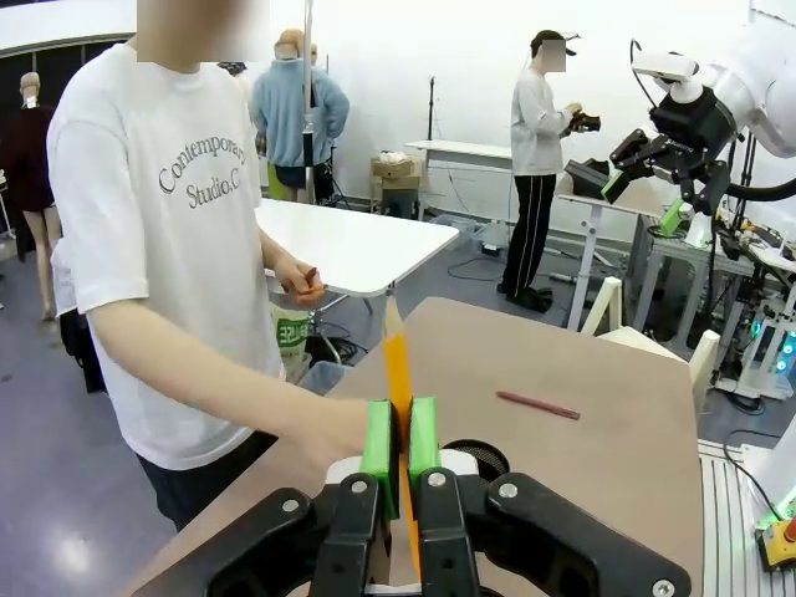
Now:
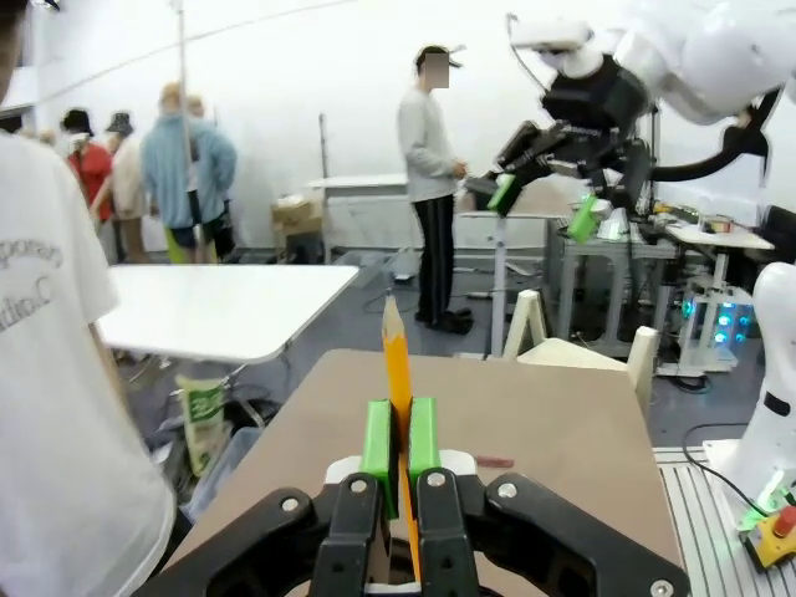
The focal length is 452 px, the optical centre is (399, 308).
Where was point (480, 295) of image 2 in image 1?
[563, 278]
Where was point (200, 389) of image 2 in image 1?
[289, 318]
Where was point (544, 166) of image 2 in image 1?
[647, 168]
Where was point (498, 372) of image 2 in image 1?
[576, 342]
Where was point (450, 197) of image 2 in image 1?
[553, 177]
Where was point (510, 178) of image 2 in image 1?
[619, 173]
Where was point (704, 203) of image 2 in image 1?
[788, 228]
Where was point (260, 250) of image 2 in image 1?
[355, 200]
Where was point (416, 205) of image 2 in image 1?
[516, 180]
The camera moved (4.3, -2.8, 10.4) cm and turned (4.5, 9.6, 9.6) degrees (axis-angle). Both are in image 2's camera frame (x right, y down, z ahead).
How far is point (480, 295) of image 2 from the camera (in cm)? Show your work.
In image 1: (563, 278)
Lens distortion: small
Without the rotation = (563, 278) rotated by (-4.5, -9.6, -9.6) degrees = (477, 295)
Parallax in x = 477 - 480 = -3 px, too small to triangulate
Depth by eye: about 339.9 cm
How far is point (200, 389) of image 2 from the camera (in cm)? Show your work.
In image 1: (289, 318)
Lens distortion: too large to triangulate
Depth by eye: about 174.5 cm
